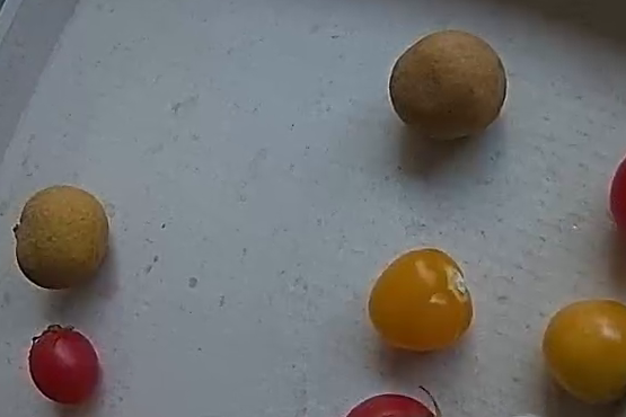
Going by the picture, should the yellow tomato at column 416, row 301 be shifted left or right to make it less off-centre?
left
To make the centring error on the yellow tomato at column 416, row 301 worse, should the camera be rotated left or right?
left
